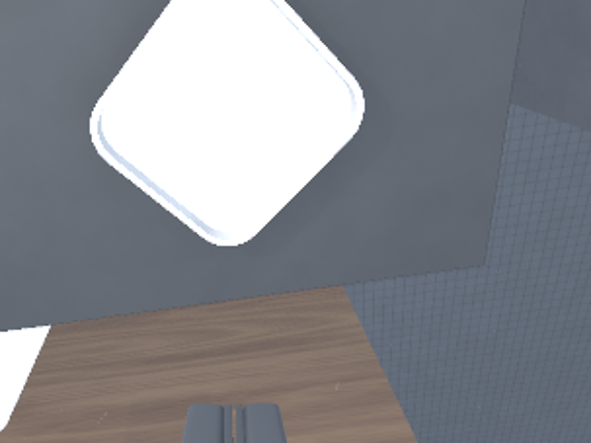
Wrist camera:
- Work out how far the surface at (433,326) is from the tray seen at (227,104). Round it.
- 120 centimetres
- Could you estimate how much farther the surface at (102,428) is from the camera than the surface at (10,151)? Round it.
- 40 centimetres
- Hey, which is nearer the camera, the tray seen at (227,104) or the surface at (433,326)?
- the tray seen at (227,104)
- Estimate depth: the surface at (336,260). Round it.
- 43 centimetres
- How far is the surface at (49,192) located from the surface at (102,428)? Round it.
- 54 centimetres
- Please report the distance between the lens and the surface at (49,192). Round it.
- 36 centimetres
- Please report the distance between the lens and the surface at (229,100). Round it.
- 36 centimetres
